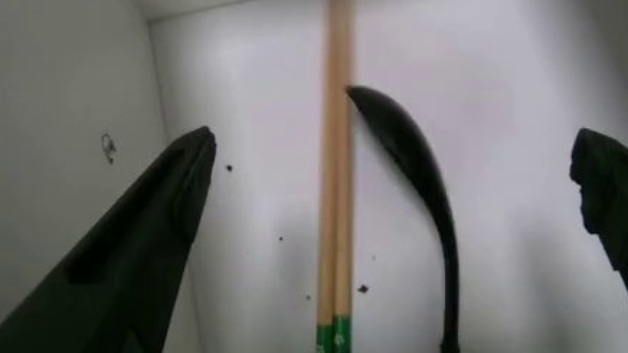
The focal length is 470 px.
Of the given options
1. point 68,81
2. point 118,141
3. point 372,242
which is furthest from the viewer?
point 372,242

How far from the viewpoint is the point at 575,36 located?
21.3 centimetres

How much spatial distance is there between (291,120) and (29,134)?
120 mm

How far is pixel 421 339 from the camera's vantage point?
190 mm

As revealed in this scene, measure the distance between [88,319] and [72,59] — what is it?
10.3 cm

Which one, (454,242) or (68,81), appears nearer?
(68,81)

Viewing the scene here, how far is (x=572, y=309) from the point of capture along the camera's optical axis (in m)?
0.19

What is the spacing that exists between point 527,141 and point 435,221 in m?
0.06

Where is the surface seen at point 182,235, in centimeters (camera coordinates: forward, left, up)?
(10.3, 2.8, -1.2)

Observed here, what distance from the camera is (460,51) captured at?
0.22 meters

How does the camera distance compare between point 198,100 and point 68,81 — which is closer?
point 68,81

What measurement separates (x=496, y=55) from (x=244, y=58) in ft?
0.40

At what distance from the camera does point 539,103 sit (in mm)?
208

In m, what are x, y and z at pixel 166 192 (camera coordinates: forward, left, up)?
(0.098, 0.030, -0.003)

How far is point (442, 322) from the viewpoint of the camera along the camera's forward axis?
0.626 ft

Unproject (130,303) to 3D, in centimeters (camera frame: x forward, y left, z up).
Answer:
(7.9, 2.9, -2.0)

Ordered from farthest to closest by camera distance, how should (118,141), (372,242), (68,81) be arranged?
(372,242) → (118,141) → (68,81)

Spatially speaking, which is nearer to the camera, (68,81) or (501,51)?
(68,81)

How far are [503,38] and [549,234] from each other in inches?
3.77

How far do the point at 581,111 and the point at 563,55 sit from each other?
2.9 cm

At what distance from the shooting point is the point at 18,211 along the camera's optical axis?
0.10 metres

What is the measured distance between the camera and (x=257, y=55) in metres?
0.23

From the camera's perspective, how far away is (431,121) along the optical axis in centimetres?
21.1
